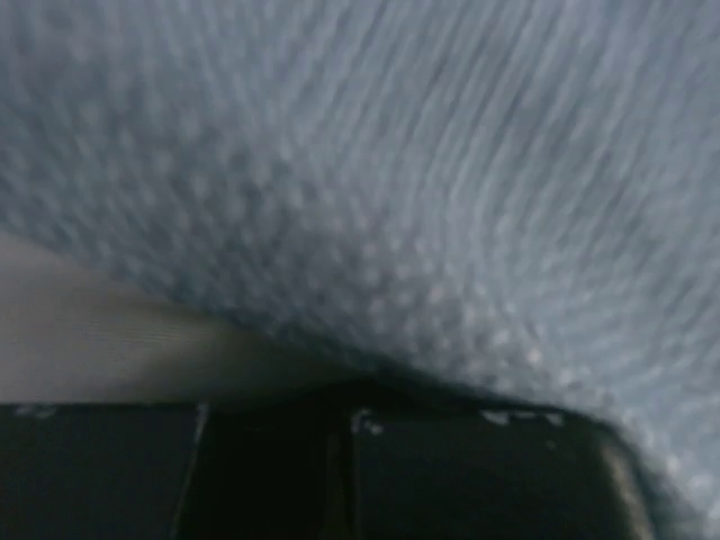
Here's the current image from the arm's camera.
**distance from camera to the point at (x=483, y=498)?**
Approximately 1.1 inches.

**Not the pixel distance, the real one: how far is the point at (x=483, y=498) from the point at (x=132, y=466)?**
That's roughly 0.9 inches.

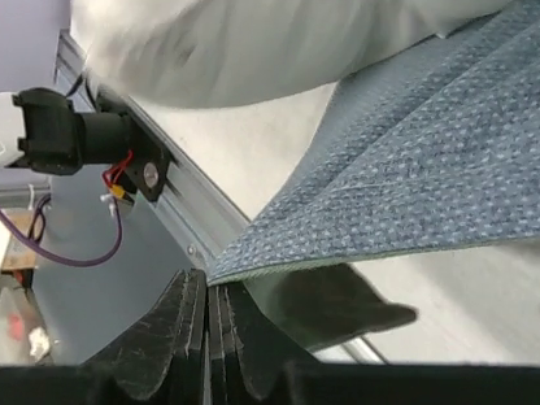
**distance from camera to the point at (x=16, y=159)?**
Approximately 19.6 inches.

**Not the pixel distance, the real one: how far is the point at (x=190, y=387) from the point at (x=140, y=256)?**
That's roughly 22.2 inches.

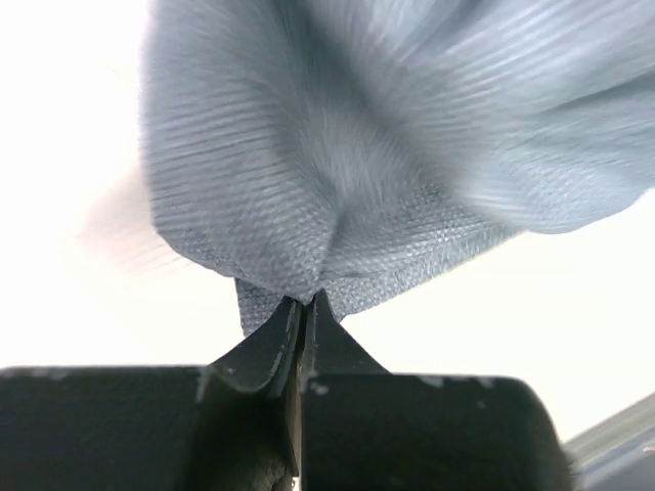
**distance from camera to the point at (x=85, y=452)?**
Approximately 1.1 inches.

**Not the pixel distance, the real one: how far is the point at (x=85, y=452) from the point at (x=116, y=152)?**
That's roughly 6.9 inches.

